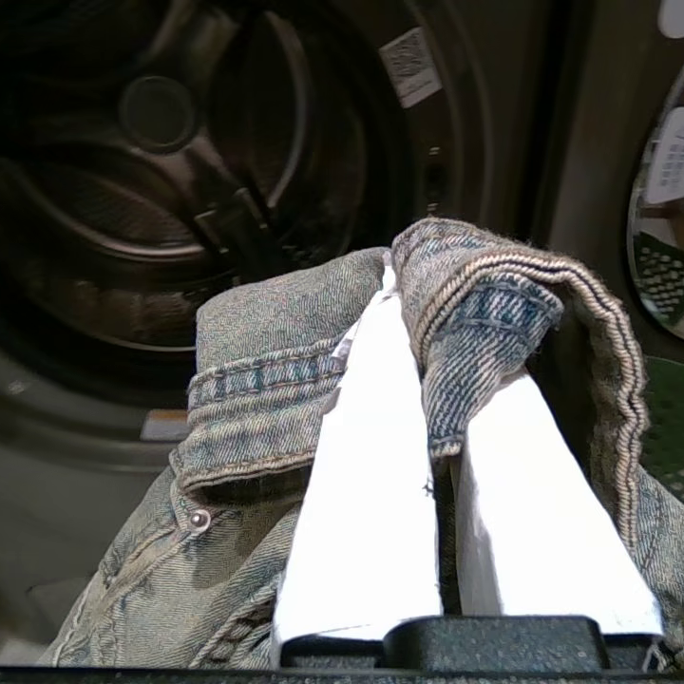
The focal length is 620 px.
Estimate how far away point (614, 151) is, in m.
0.625
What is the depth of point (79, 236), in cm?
95.4
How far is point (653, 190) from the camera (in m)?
0.654
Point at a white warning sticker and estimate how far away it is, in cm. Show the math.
Location: (408, 63)
Edge pixels: (390, 77), (432, 59)
Apparent span = sqrt((432 - 390)^2 + (77 - 59)^2) = 46 px
Physical span ≈ 4.1 cm
Distance from the camera = focal length * physical span / apparent span = 620 * 4.1 / 46 = 55.3 cm
